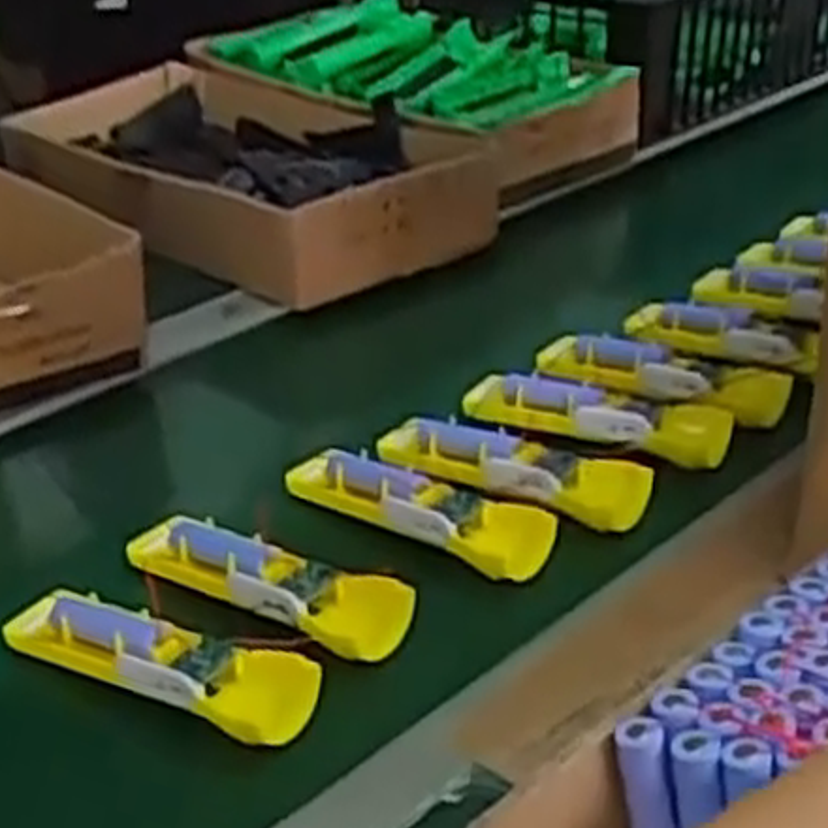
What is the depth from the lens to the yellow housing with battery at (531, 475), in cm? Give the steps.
Edge pixels: (375, 442), (648, 505)
Physical size parallel to the image plane ≈ 15.8 cm
Apparent size = sqrt((648 - 375)^2 + (505 - 442)^2) = 280 px
Focal length ≈ 1390 px
Depth = focal length * physical size / apparent size = 1390 * 15.8 / 280 = 78.4 cm
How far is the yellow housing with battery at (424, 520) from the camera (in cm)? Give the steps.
Edge pixels: (286, 472), (552, 553)
Physical size parallel to the image plane ≈ 15.2 cm
Apparent size = sqrt((552 - 286)^2 + (553 - 472)^2) = 278 px
Depth = focal length * physical size / apparent size = 1390 * 15.2 / 278 = 76.0 cm
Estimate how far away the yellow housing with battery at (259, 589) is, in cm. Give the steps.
Edge pixels: (126, 545), (409, 629)
Physical size parallel to the image plane ≈ 15.0 cm
Apparent size = sqrt((409 - 126)^2 + (629 - 545)^2) = 295 px
Depth = focal length * physical size / apparent size = 1390 * 15.0 / 295 = 70.7 cm
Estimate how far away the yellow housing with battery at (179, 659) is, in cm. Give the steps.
Edge pixels: (4, 624), (314, 710)
Physical size parallel to the image plane ≈ 15.1 cm
Apparent size = sqrt((314 - 4)^2 + (710 - 624)^2) = 322 px
Depth = focal length * physical size / apparent size = 1390 * 15.1 / 322 = 65.2 cm
